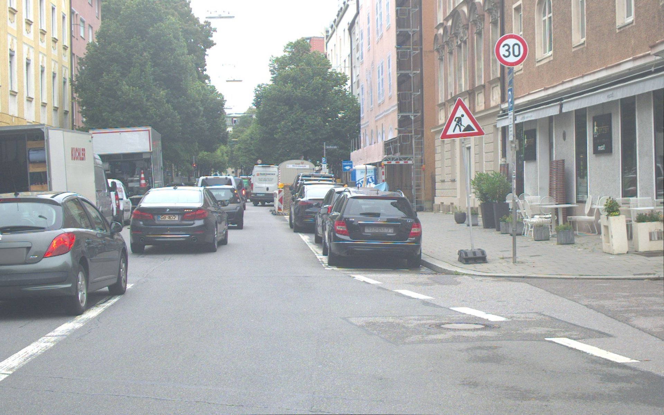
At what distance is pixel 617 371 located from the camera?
9805 mm

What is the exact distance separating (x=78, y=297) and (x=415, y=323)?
153 inches

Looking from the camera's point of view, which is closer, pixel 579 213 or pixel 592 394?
pixel 592 394

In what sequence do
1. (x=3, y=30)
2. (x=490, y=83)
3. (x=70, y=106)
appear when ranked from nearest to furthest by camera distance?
(x=490, y=83), (x=3, y=30), (x=70, y=106)

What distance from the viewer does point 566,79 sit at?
105 feet

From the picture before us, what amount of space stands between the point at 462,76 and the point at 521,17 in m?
11.9

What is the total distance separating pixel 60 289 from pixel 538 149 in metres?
24.1

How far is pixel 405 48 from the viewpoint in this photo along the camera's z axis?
190 feet

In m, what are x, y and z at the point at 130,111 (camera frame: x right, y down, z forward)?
(-10.89, -4.97, 64.91)

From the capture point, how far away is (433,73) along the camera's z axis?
57.1m

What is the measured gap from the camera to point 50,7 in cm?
6147

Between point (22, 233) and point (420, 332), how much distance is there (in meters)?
4.75

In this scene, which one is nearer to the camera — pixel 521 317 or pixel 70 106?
pixel 521 317

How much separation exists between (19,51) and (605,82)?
33019 millimetres

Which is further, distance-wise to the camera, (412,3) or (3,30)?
(412,3)

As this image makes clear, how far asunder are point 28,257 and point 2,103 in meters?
38.9

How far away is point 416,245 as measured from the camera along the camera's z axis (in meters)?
21.6

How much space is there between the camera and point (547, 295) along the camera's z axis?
16112mm

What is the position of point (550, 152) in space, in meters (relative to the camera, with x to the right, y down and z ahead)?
(6.40, -1.45, 34.30)

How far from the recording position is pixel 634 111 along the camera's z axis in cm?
2642

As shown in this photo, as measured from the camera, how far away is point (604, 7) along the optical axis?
92.9ft

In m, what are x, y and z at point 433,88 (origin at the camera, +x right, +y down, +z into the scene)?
(5.01, -5.50, 57.17)

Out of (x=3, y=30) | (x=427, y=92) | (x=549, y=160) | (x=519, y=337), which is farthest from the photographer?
(x=427, y=92)
